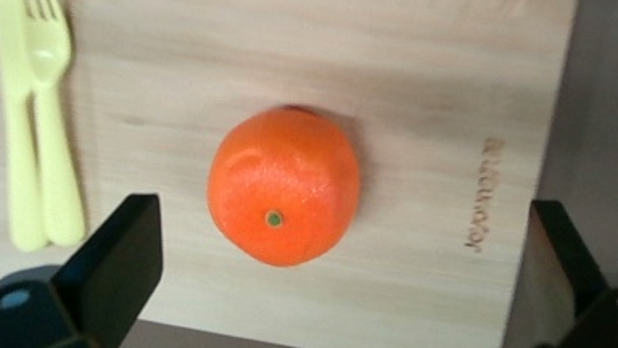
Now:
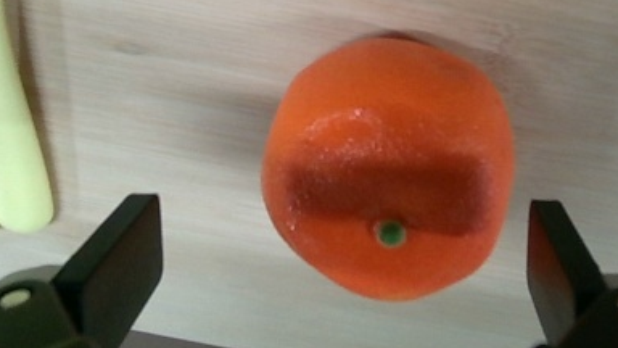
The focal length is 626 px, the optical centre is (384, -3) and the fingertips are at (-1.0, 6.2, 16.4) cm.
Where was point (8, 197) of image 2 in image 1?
[57, 222]
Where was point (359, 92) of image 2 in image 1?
[256, 138]
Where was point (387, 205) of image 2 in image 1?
[271, 203]
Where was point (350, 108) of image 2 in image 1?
[250, 148]
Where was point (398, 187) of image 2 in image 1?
[278, 192]
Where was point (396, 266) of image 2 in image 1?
[278, 240]
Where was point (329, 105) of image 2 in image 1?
[239, 147]
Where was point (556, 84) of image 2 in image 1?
[393, 134]
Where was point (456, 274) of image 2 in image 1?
[318, 248]
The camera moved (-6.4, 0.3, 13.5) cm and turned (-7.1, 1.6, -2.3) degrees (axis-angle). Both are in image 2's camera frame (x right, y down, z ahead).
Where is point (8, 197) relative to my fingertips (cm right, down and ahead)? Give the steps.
Same point in image 1: (57, 222)
Lens distortion: small
With the camera's turn undone = (57, 222) rotated by (7.1, -1.6, 2.3) degrees = (39, 127)
Parallax in y = 127 - 197 = -70 px
Pixels from centre = 127 - (-3) = 130 px
Depth = (focal length × move down - pixels from centre × move ahead) / parallax = (626 × 0.3 - 130 × 13.5) / (-70) = (187.8 - 1755) / (-70) = -1567.2 / (-70) = 22.4 cm
Right of the camera ≈ -13.6 cm
Down from the camera ≈ 7.2 cm
From the fingertips = (right, down, depth) - fingertips = (-13.6, 7.2, 22.4) - (-1.0, 6.2, 16.4) = (-12.6, 1.0, 6.0) cm
Would closing now pinch that exact spot? no
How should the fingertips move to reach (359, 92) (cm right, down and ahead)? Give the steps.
Same point in image 1: (256, 138)
Lens distortion: small
With the camera's turn undone = (256, 138) rotated by (7.1, -1.6, 2.3) degrees = (236, 53)
Parallax in x = 236 - 359 = -123 px
Pixels from centre = 236 - 384 = -148 px
Depth = (focal length × move right - pixels from centre × move ahead) / parallax = (626 × (-6.4) - (-148) × 13.5) / (-123) = (-4006.4 - (-1998)) / (-123) = -2008.4 / (-123) = 16.3 cm
Right of the camera = (x - centre x) × depth / focal length = (359 - 384) × 16.3 / 626 = -0.7 cm
Down from the camera = (y - centre y) × depth / focal length = (92 - (-3)) × 16.3 / 626 = 2.5 cm
From the fingertips = (right, down, depth) - fingertips = (-0.7, 2.5, 16.3) - (-1.0, 6.2, 16.4) = (0.3, -3.7, -0.1) cm
Would closing now pinch that exact spot? no
